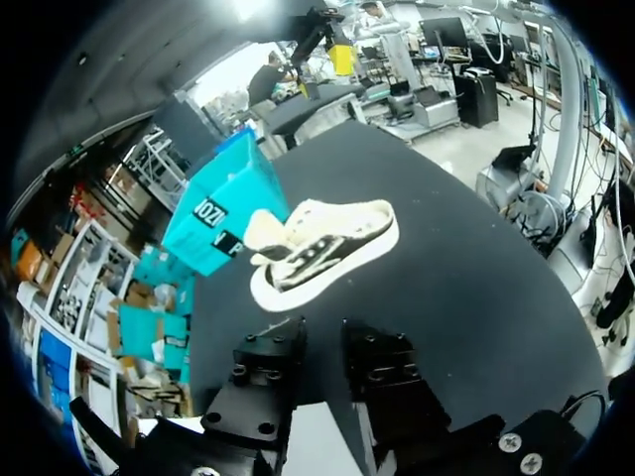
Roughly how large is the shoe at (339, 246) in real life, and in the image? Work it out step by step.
Actual size: about 23.4 cm
Opposite edges: (253, 264), (398, 234)
Size in the image = sqrt((398 - 253)^2 + (264 - 234)^2) = 148 px
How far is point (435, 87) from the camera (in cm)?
150.9
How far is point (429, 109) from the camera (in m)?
1.436
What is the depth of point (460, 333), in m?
0.199
